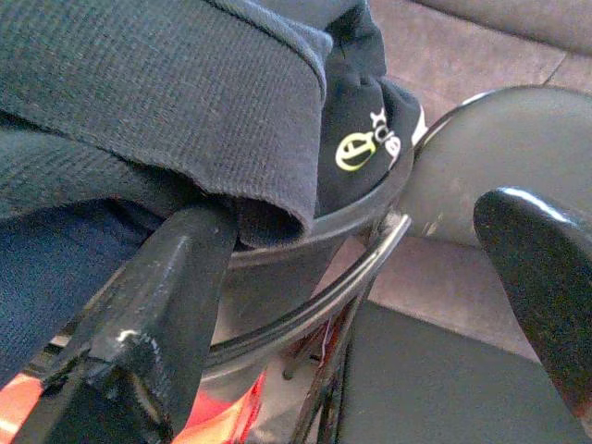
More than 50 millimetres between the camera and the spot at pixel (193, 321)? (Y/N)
Y.
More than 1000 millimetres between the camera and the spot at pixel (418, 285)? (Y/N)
N.
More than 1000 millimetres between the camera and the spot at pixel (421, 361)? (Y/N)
N.
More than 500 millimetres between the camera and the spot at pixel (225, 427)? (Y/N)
N.
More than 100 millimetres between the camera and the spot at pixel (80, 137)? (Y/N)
N.
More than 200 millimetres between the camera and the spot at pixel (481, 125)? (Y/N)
Y.
